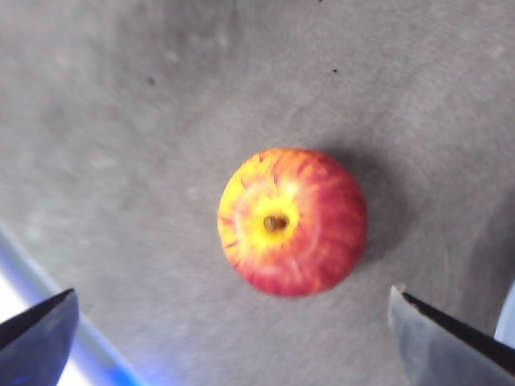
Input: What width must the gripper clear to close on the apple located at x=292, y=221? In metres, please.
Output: 0.069 metres
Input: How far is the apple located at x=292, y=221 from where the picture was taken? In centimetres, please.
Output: 20.0 centimetres
